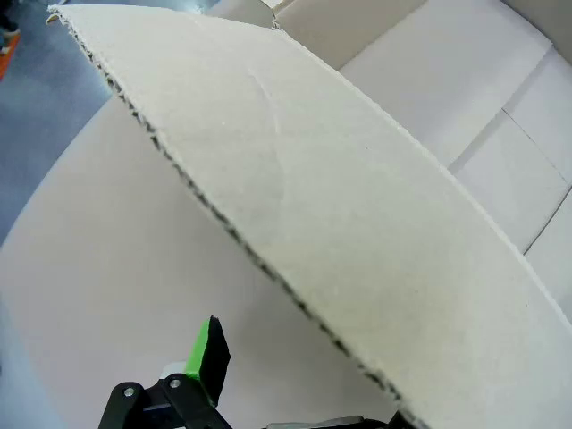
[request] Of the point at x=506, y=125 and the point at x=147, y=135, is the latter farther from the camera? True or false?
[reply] True.
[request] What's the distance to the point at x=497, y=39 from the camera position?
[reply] 23.0 cm.
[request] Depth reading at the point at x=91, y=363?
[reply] 27.8 cm.
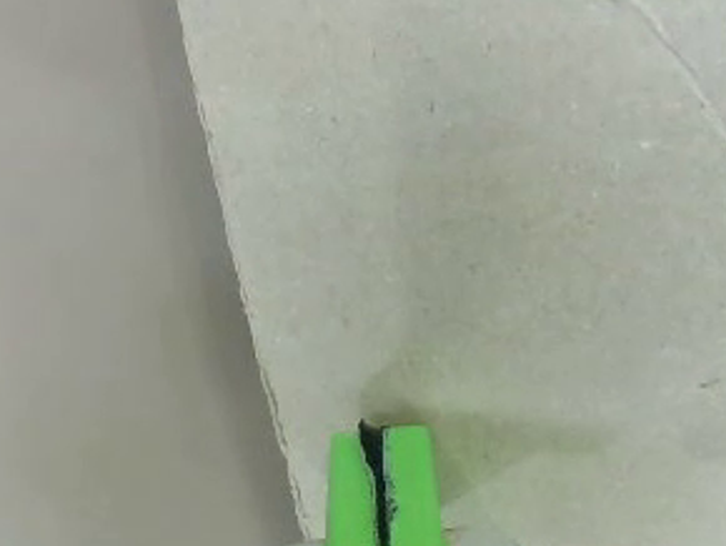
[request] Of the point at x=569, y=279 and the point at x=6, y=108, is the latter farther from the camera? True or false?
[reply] True.
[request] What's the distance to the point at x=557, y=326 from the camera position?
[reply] 13.9 cm.
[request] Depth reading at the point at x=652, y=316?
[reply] 13.6 cm.
